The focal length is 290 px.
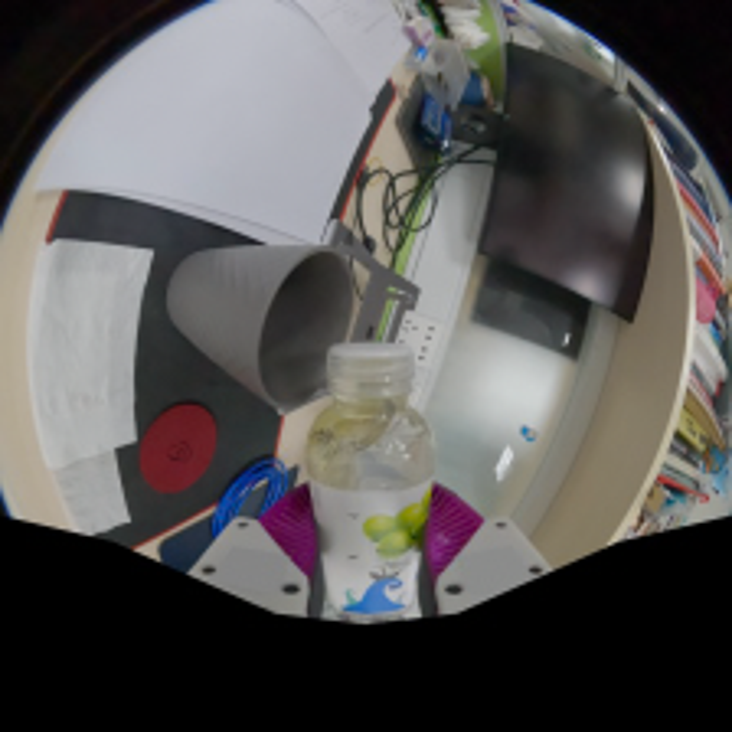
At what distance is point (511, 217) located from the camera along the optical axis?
0.38 meters

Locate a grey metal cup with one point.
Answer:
[272,305]

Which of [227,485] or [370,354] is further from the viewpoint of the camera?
[227,485]

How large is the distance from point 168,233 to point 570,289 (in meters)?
0.52

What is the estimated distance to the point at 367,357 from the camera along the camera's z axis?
9.8cm

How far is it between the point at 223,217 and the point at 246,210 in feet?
0.07

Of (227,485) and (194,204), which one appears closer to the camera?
(194,204)

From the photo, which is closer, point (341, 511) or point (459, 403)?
point (341, 511)

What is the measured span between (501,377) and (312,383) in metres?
0.42

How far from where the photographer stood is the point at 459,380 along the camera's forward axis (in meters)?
0.51

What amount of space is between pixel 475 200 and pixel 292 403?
0.52m

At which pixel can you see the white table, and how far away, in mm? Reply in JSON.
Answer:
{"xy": [524, 410], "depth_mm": 471}

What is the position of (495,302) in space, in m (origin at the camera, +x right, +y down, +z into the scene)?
(0.235, -0.115, 0.483)

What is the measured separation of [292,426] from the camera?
1.248ft

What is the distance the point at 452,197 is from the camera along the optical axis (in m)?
0.47

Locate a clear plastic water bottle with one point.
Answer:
(370, 459)

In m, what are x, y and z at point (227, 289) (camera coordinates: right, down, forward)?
(-0.061, -0.033, 0.110)

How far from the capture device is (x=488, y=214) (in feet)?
1.29

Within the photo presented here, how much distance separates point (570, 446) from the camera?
16.76 inches

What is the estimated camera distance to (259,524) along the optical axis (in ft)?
0.30
